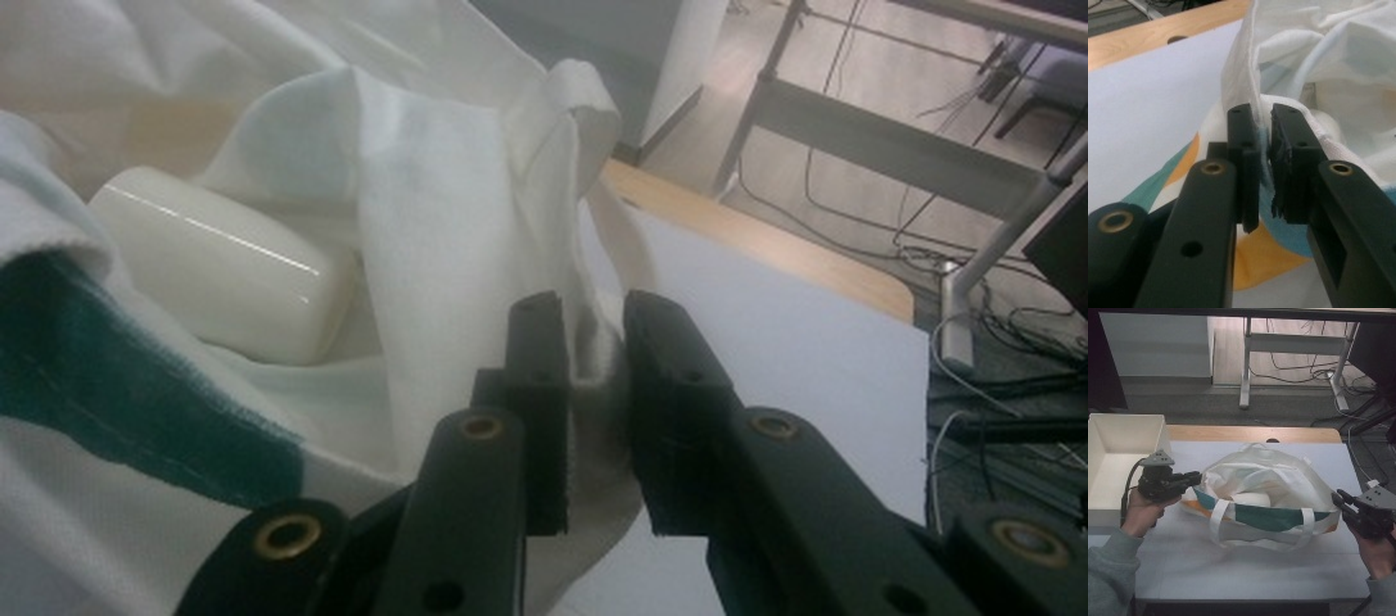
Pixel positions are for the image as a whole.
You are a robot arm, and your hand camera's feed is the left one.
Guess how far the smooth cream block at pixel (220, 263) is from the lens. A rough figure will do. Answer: 20 centimeters
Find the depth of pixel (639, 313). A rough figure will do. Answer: 10 centimeters
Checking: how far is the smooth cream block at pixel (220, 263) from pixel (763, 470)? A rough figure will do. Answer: 20 centimeters
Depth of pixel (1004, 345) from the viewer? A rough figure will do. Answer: 152 centimeters
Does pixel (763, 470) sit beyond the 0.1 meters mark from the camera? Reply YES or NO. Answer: NO
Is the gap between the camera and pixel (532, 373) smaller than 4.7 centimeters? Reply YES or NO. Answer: NO
